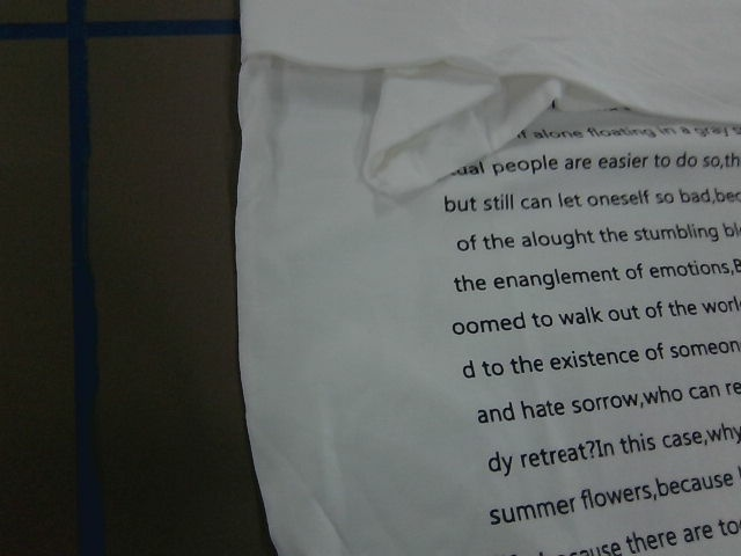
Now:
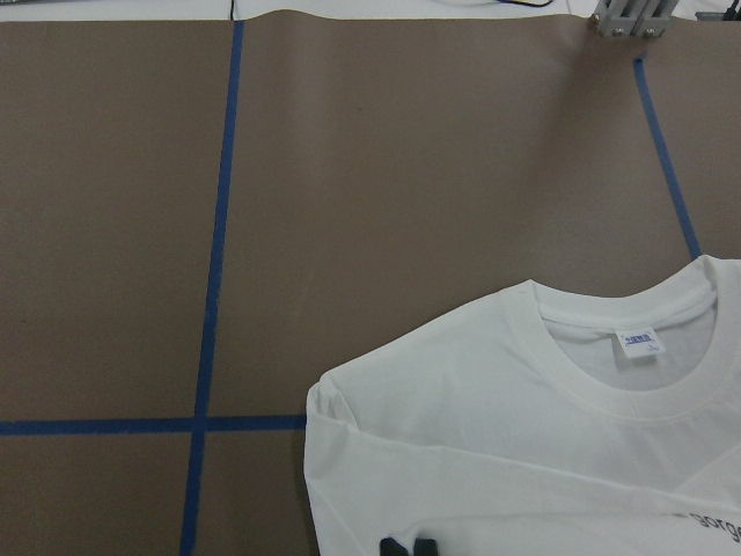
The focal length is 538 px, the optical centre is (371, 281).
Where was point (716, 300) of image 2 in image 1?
out of view
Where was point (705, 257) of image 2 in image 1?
out of view
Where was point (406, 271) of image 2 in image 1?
out of view
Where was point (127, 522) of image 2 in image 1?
out of view
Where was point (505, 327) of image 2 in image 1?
out of view
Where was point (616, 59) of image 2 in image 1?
out of view
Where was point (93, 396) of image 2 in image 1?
out of view
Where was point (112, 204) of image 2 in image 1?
out of view
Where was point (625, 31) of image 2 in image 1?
out of view
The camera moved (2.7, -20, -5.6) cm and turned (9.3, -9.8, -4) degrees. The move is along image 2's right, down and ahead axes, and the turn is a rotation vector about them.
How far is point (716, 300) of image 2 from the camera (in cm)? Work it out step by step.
In image 1: out of view, so can't triangulate
Estimated depth ≈ 43.2 cm
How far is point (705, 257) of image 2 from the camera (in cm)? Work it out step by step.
In image 1: out of view, so can't triangulate
Estimated depth ≈ 44.9 cm
